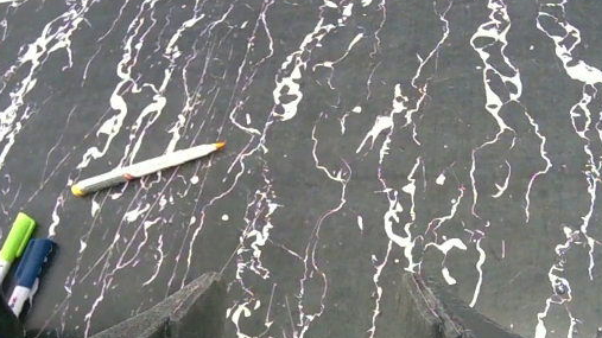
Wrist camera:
### Suppose the planner flips the frame vertically. Which side, left or right, holds the green-capped pen at pixel (19, 234)?
left

### If we cropped this photo down to only its left half, would the white pen at pixel (181, 157) still be in it?
yes

### Reading this image like a line of Arabic text, which would you reach first, the green-capped pen at pixel (19, 234) or the white pen at pixel (181, 157)?
the white pen

